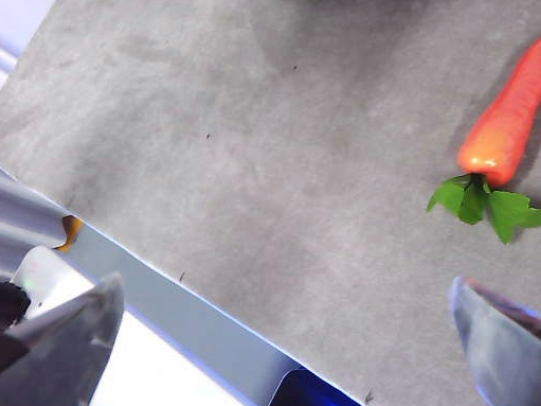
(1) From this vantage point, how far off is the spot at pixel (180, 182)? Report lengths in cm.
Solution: The depth is 53.0 centimetres.
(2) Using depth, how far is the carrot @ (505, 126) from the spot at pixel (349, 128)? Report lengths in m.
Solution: ~0.141 metres
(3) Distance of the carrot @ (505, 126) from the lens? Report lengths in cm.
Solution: 33.9 centimetres from the camera.
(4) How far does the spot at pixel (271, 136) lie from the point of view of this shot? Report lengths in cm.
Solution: The spot at pixel (271, 136) sits about 48.5 centimetres away.
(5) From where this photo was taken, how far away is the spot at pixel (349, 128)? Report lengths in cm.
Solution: Maybe 44.1 centimetres.
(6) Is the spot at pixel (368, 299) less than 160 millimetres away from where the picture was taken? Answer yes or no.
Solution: No
